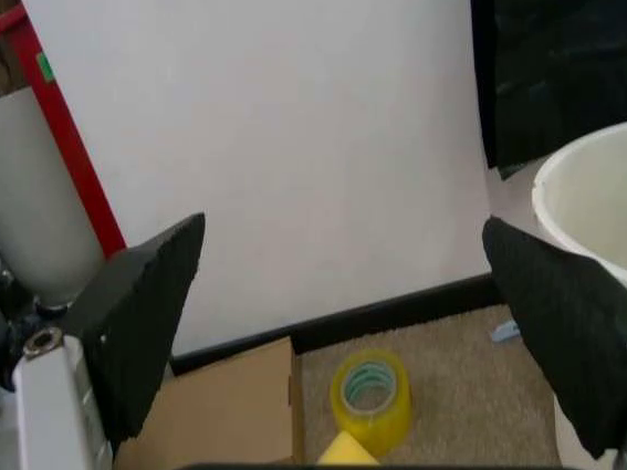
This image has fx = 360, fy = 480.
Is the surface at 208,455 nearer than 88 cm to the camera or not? Yes.
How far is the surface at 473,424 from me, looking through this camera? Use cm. 51.1 cm.
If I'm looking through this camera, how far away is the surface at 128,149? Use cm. 58.1 cm.
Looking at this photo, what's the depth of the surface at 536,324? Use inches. 3.8 in.
